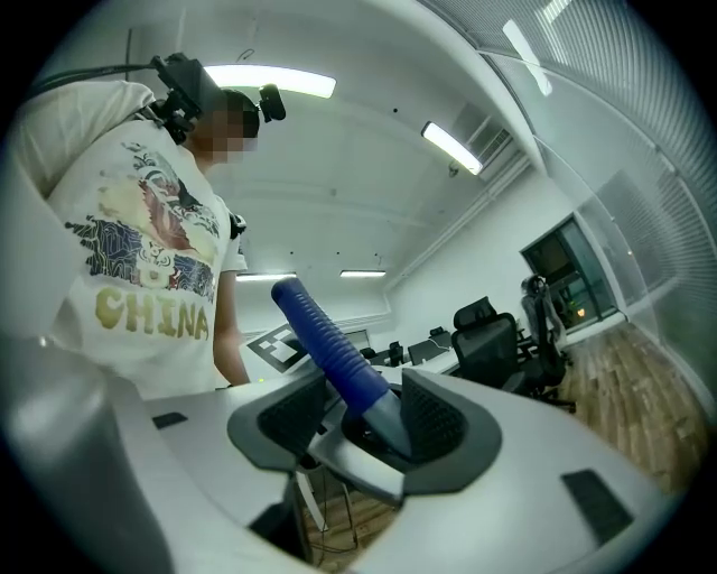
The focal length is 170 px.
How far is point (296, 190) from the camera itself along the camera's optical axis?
8.009 ft

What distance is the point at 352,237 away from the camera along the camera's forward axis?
379.4 centimetres

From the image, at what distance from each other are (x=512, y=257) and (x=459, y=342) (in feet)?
8.898

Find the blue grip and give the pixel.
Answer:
[326,335]

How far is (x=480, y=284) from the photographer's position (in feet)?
10.445

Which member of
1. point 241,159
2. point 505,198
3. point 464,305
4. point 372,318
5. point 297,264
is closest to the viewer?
point 241,159

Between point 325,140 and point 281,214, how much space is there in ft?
4.799

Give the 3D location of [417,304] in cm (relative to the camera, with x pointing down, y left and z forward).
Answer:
(52.1, -160.6, 471.9)

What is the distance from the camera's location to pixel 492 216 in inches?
109.62

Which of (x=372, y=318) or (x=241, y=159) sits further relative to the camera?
(x=372, y=318)

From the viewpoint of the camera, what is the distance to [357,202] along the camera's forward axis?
3016mm

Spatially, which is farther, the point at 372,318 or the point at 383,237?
the point at 372,318

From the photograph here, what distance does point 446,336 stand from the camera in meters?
2.249

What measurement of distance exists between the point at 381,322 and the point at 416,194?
3.814 m

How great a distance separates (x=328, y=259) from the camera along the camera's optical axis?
4316 millimetres

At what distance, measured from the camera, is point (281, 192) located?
7.825 feet

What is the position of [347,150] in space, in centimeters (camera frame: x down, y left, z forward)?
(-201.7, 20.4, 211.8)

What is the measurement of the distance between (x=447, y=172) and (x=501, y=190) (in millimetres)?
1080
